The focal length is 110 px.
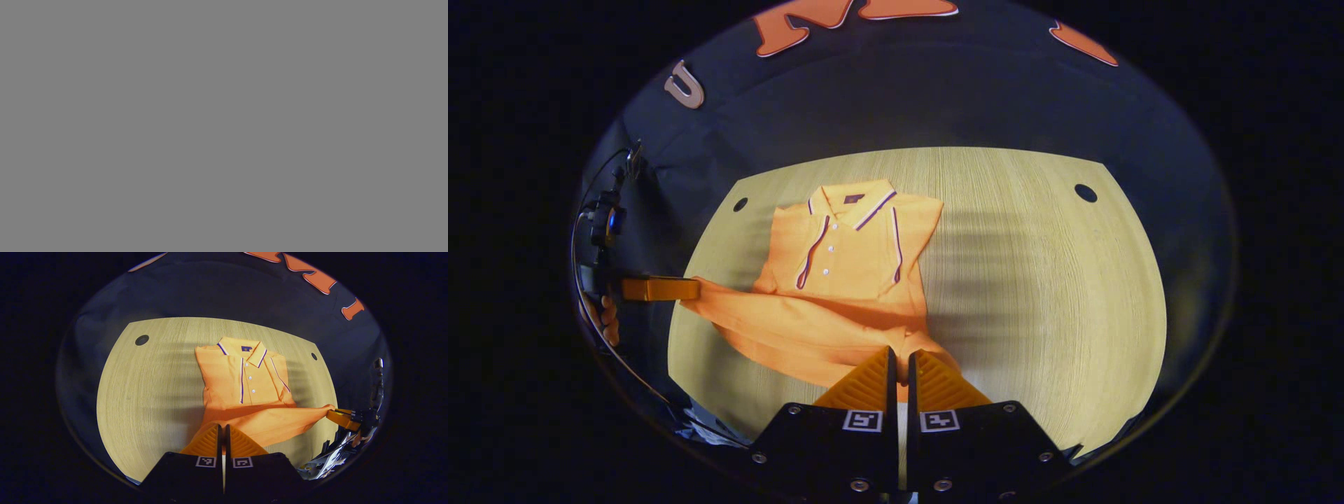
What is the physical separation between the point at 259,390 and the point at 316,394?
32.8 cm

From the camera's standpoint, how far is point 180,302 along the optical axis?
0.964ft

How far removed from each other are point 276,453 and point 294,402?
332mm

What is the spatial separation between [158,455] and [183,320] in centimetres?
53.7

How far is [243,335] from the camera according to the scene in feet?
1.333

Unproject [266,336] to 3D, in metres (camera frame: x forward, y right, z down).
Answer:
(0.436, 0.192, -0.218)

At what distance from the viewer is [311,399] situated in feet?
1.181

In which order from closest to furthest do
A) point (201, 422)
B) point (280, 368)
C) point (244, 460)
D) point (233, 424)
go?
point (244, 460) → point (233, 424) → point (201, 422) → point (280, 368)

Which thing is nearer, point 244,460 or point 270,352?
point 244,460

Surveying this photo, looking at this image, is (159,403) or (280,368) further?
(280,368)

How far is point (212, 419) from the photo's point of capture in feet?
0.843

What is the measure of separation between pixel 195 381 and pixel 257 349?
0.246 meters

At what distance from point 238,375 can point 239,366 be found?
3.1 centimetres

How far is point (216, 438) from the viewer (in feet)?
0.354

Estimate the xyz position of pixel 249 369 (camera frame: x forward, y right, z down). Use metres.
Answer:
(0.339, 0.084, -0.037)

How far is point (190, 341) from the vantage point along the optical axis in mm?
345

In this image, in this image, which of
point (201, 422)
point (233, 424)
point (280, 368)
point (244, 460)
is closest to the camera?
point (244, 460)

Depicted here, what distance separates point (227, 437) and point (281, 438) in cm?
23.7

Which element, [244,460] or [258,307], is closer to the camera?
[244,460]

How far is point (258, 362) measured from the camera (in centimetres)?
35.5

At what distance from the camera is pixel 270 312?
0.363m

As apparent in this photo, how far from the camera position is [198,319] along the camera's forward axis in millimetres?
394

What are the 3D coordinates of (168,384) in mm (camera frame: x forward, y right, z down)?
(281, -150, 14)
